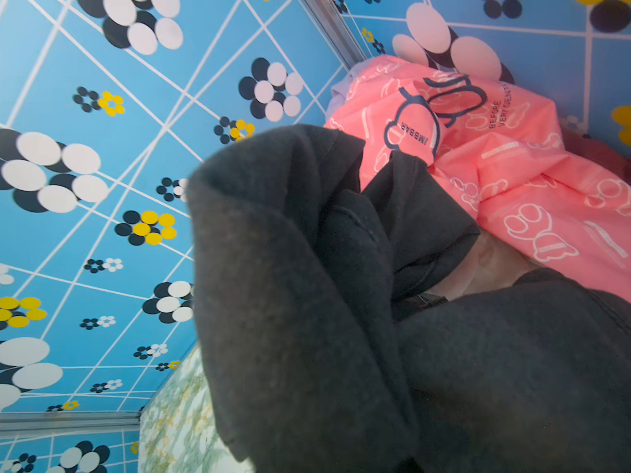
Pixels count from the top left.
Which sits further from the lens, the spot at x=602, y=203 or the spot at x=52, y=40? the spot at x=52, y=40
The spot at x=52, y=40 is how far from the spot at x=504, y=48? 631 millimeters
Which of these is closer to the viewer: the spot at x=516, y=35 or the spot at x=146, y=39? the spot at x=516, y=35
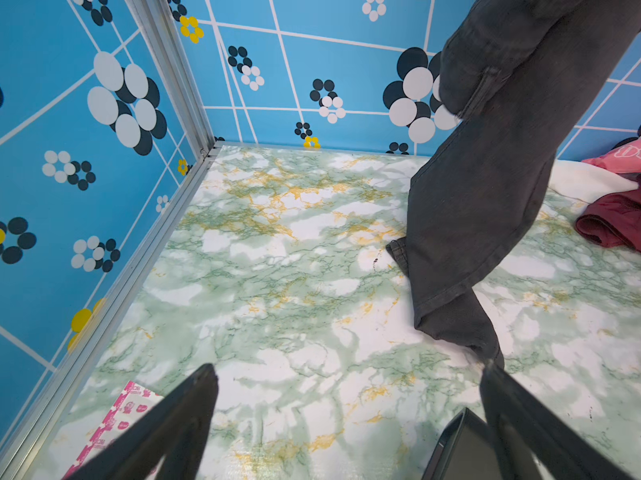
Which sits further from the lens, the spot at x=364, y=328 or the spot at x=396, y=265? the spot at x=396, y=265
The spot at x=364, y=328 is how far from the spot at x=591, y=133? 606 millimeters
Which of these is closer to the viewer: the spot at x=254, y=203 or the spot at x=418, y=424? the spot at x=418, y=424
